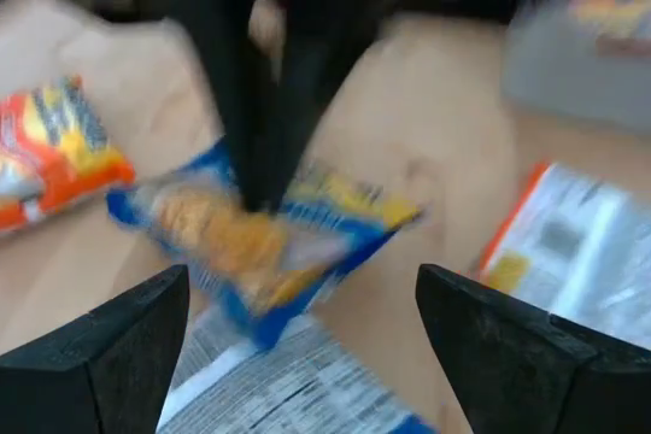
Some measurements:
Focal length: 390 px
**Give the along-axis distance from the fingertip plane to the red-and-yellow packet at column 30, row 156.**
15.1 cm.

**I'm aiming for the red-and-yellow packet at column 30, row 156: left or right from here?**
Left.

